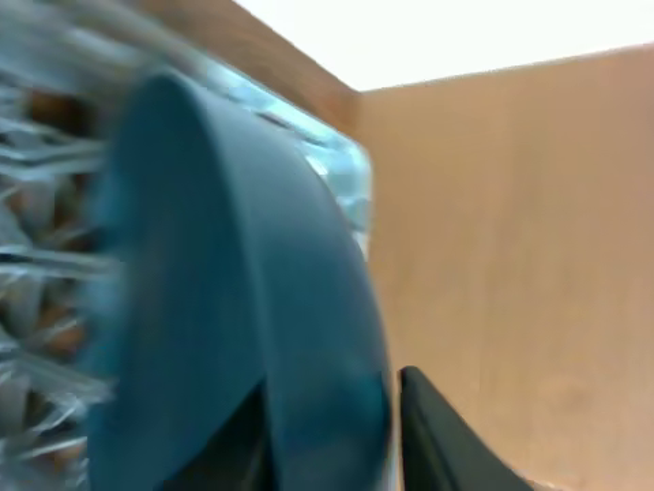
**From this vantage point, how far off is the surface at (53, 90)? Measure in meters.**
0.233 meters.

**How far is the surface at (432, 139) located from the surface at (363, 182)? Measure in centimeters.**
16.1 centimeters.

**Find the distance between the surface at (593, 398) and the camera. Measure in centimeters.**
38.7 centimeters.

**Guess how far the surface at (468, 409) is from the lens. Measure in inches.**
17.5 inches.

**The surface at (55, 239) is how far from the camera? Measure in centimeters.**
24.3 centimeters.

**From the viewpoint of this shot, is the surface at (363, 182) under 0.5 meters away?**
Yes.

